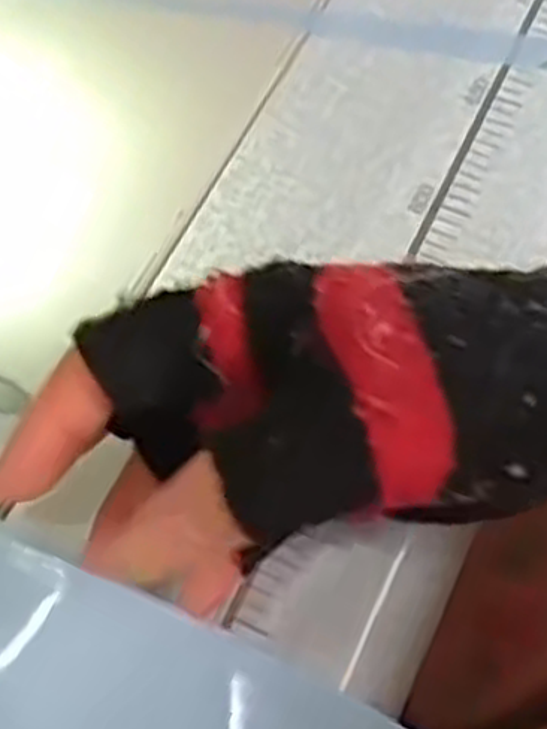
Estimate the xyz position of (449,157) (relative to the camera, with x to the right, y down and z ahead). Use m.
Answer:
(0.059, -0.069, 0.360)

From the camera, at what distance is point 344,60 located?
37.6cm

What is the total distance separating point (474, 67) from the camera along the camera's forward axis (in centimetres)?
37.7

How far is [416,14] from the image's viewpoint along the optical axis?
0.386m

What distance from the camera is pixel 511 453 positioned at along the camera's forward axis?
0.227 m

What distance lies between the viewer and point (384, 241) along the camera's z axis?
0.348 m

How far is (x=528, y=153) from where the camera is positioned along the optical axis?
1.187ft

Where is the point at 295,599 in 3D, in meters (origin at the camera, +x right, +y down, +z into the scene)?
(0.006, 0.064, 0.291)

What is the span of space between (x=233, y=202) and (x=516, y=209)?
0.092 meters

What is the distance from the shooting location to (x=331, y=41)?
380 mm

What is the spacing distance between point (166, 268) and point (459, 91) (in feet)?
0.397

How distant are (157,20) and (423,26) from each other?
95 millimetres

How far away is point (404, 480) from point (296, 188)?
0.158 meters

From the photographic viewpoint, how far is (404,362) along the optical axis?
22.0cm

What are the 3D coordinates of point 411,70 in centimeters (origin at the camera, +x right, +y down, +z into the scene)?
(4.8, -10.2, 37.5)

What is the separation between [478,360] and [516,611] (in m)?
0.290

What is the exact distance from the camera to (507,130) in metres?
0.365

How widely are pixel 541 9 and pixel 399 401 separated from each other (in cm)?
22.9
